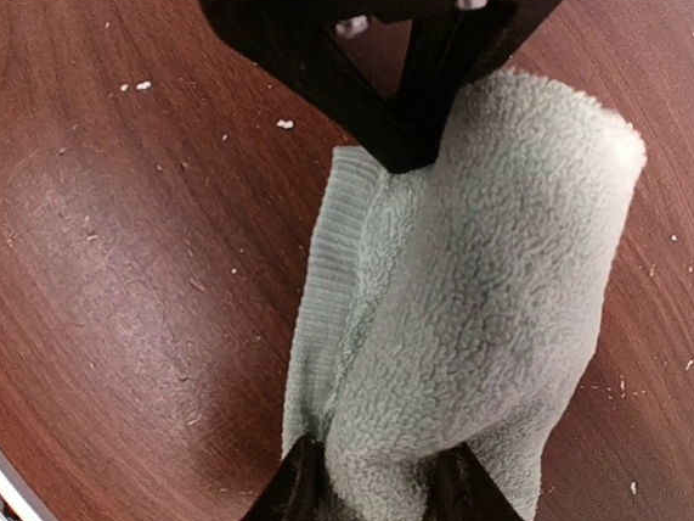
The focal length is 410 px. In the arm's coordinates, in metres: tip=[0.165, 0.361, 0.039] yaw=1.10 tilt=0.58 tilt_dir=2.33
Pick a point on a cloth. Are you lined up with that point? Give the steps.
Cloth: at (446, 332)
Spot straight below the gripper: (379, 453)
Offset right in the image ≈ 0.011 m
Offset up in the image ≈ 0.031 m
Image right, in the arm's axes = (cos(yaw), sin(yaw)) = (cos(1.10), sin(1.10)) = (0.454, 0.891)
Image up, in the arm's axes = (-sin(yaw), cos(yaw)) = (-0.891, 0.454)
Move = offset right × image right + offset up × image up = 0.011 × (0.454, 0.891) + 0.031 × (-0.891, 0.454) = (-0.023, 0.024) m
Goal = tip + move = (0.165, 0.361) + (-0.023, 0.024) = (0.142, 0.385) m
Length of the move = √((-0.023)² + 0.024²) = 0.033 m
Lined up (within 0.02 m)? 0.033 ≥ 0.02, so no
